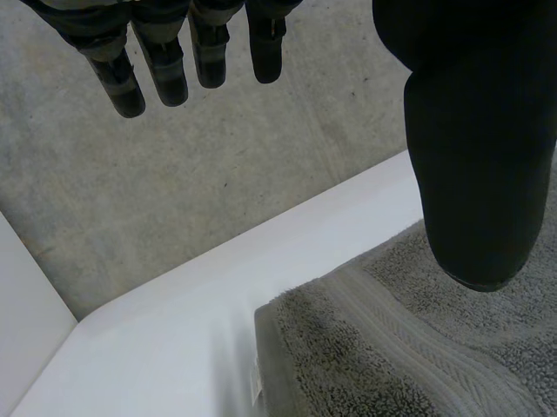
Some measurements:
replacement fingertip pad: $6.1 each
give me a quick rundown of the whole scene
Black robot fingers reach in from the top of the frame, with a larger black digit on the right. Below them a grey towel lies on a white surface. Behind that is a plain grey area that looks like concrete, with a pale panel at the left edge.
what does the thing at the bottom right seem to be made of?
Terry cloth, like a towel
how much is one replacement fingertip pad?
$6.1
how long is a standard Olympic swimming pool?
An Olympic pool is 50 metres long.
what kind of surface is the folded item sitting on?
It's on a smooth, plain white surface.
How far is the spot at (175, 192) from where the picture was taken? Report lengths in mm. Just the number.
619
